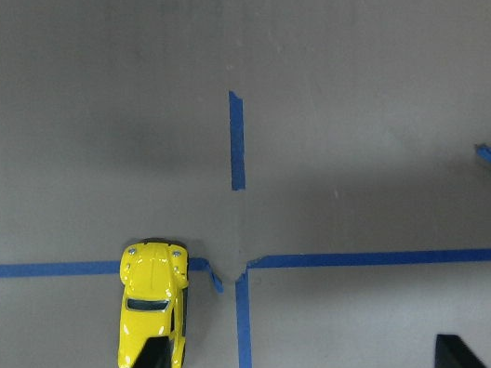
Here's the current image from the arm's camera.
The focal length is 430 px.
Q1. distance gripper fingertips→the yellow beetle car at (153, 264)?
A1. 17.6 centimetres

